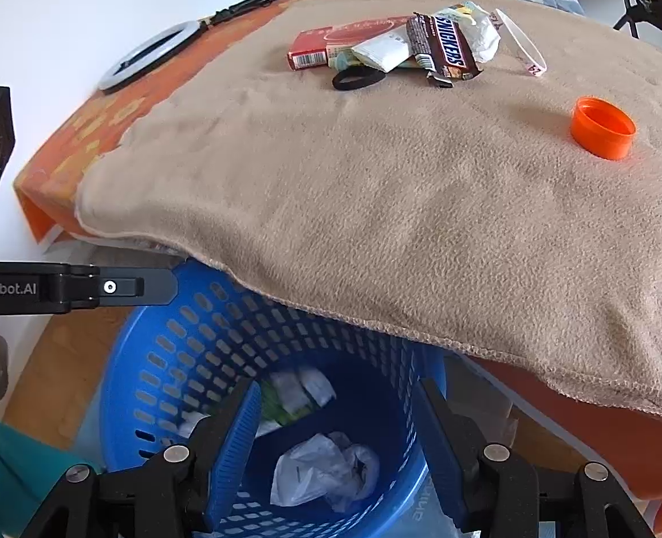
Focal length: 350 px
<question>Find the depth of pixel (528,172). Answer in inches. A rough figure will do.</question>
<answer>That's 7 in.</answer>
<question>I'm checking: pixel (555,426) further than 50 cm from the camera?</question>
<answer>Nope.</answer>
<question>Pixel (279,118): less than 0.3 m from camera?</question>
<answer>Yep.</answer>
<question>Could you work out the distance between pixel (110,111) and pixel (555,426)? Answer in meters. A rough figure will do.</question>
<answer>Best guess: 0.71 m.</answer>
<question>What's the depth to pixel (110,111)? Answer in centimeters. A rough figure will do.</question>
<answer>Roughly 45 cm.</answer>
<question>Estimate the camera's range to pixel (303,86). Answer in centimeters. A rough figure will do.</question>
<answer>About 27 cm.</answer>
